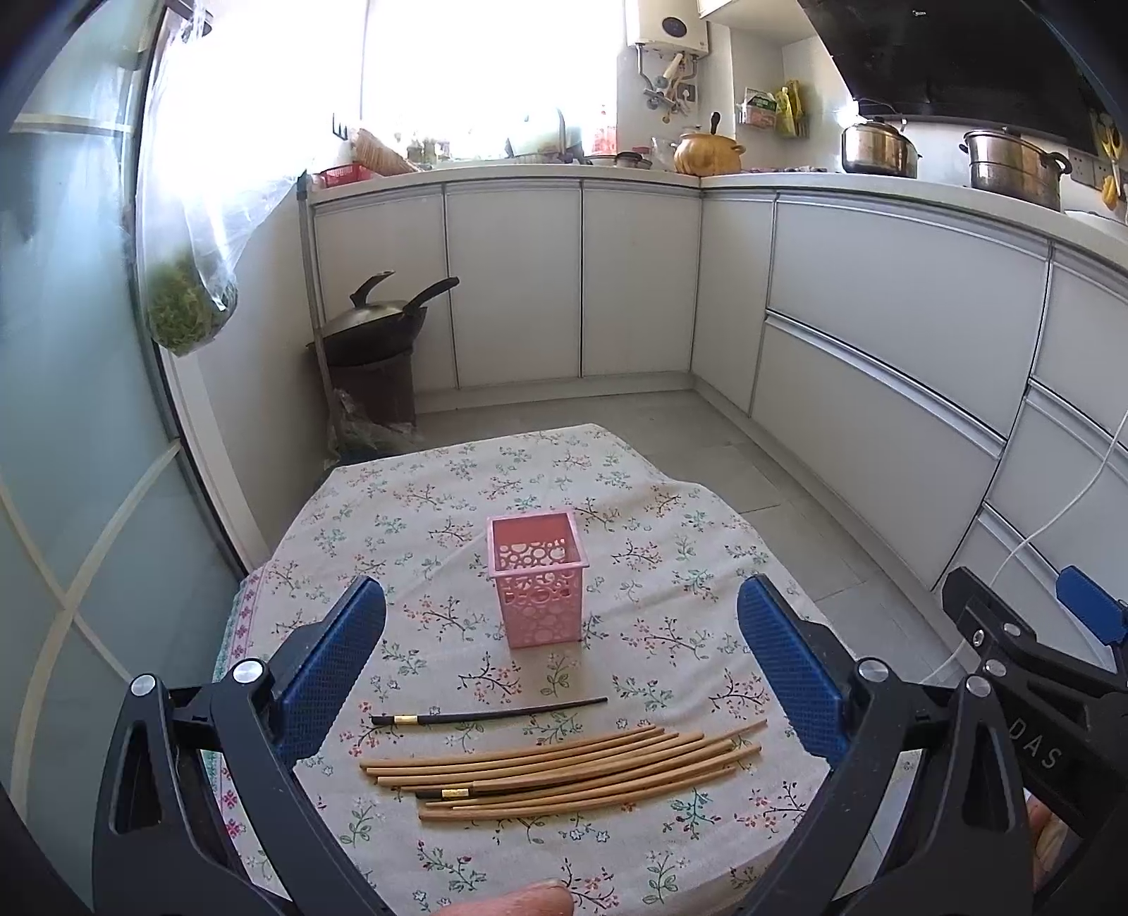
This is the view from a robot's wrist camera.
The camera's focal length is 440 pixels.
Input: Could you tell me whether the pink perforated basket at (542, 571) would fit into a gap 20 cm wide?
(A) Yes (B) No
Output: (A) Yes
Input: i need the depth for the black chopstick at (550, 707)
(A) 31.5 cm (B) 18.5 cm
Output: (A) 31.5 cm
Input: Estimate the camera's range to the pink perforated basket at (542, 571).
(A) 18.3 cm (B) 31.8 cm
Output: (B) 31.8 cm
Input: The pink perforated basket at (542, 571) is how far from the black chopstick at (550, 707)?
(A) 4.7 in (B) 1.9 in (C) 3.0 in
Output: (A) 4.7 in
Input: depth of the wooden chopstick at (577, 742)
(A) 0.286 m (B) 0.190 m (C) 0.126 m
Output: (A) 0.286 m
